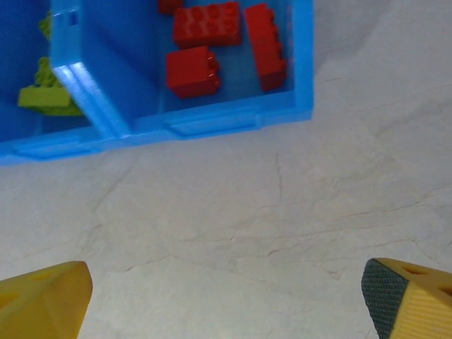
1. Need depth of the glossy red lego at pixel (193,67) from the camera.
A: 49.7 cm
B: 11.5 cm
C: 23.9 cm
C: 23.9 cm
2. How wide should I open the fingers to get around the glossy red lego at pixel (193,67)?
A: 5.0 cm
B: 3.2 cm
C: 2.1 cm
A: 5.0 cm
